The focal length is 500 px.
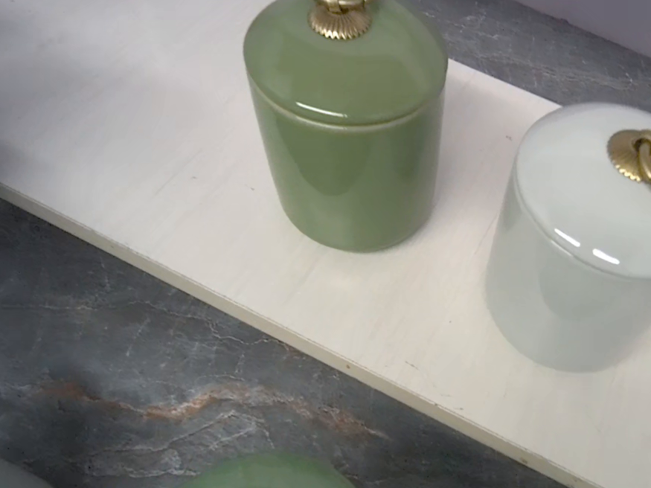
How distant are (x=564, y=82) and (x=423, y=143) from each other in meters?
0.284

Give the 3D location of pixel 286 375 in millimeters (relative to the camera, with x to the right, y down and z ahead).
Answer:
(-19, 67, 281)

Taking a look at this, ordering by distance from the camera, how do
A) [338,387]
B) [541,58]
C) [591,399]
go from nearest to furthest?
[591,399]
[338,387]
[541,58]

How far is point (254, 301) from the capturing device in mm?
233

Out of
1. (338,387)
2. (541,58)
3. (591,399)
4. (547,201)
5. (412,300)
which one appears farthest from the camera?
(541,58)

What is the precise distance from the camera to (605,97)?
399 millimetres

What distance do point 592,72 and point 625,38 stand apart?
0.055m

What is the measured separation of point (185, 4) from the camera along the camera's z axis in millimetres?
363

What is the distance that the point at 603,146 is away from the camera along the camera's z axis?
148mm

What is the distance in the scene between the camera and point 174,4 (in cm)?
36.3

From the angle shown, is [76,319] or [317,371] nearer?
[317,371]

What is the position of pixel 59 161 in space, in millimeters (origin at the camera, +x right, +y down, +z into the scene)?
(-120, -33, 289)

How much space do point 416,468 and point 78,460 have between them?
16.0 cm

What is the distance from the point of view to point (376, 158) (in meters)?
0.195

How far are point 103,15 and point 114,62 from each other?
44 millimetres

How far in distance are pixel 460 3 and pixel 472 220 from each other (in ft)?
1.021

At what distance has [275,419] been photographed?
0.875 ft

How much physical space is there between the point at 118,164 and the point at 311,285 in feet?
0.378

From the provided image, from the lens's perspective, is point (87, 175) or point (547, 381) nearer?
point (547, 381)

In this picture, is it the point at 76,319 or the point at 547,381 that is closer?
the point at 547,381

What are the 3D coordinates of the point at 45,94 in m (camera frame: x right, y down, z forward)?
(-0.136, -0.068, 0.318)

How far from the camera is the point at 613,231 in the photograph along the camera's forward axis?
137 mm

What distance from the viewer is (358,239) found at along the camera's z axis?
0.762 ft
